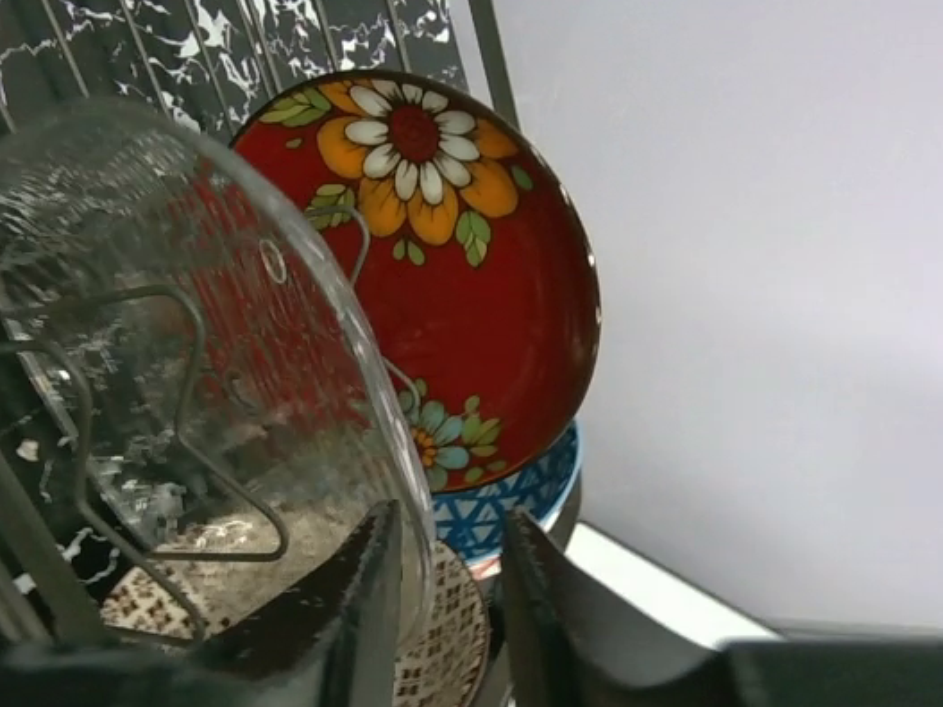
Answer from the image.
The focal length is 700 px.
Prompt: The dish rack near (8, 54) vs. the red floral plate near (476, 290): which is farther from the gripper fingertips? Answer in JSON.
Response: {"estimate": "dish rack"}

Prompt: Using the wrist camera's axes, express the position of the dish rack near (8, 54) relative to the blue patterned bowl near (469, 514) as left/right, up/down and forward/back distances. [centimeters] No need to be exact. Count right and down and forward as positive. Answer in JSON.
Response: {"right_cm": -15, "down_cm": -15, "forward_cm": -5}

